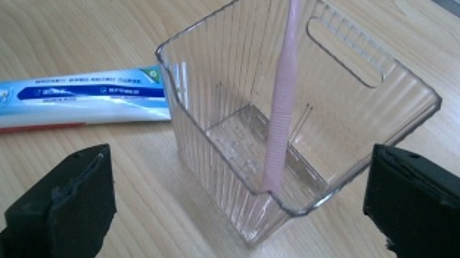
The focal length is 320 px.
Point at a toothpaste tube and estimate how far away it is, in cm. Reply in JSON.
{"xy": [109, 96], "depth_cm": 25.0}
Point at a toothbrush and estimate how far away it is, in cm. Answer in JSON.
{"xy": [280, 120], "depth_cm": 19.6}
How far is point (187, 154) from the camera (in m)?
0.226
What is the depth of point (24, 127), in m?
0.248
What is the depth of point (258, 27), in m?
0.205
